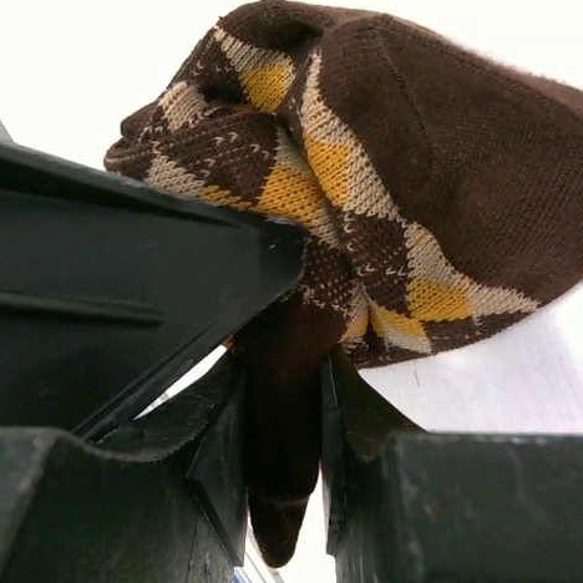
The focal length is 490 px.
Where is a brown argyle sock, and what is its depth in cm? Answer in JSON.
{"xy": [460, 184], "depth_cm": 9.8}
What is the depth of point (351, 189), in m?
0.103
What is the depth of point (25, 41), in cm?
20.0
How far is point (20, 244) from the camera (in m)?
0.074
